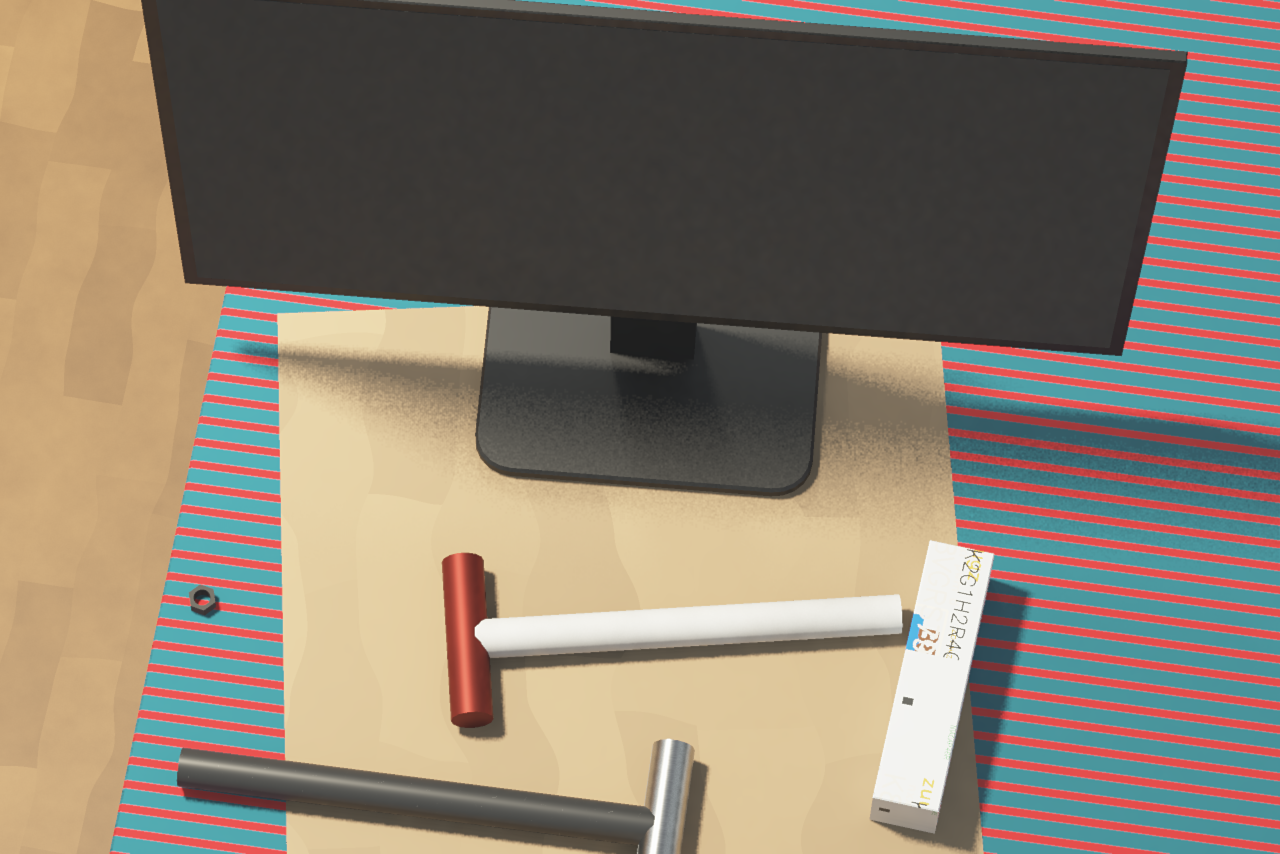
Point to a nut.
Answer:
(199, 592)

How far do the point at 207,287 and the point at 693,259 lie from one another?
129.9cm

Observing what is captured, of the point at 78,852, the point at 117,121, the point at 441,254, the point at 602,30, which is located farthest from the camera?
the point at 117,121

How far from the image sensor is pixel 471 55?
111.87 inches

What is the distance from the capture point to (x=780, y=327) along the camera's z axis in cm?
312.1

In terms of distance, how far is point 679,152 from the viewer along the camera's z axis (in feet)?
9.597

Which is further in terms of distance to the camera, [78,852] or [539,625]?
[78,852]

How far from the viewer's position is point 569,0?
3.323 m

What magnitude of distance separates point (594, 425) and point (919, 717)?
29.9 cm

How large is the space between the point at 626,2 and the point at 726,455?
353mm

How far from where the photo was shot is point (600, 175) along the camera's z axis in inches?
116.49

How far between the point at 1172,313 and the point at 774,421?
0.913ft

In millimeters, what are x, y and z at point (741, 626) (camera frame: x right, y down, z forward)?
(64, 127, 3096)

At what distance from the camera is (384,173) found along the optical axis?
2979 millimetres

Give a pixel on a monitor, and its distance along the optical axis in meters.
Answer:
(663, 202), 2.983 meters

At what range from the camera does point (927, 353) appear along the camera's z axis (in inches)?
126.32

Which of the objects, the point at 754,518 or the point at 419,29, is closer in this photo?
the point at 419,29

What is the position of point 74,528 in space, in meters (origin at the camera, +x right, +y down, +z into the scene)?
(-0.484, 0.087, 4.175)

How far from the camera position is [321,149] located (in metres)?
2.958
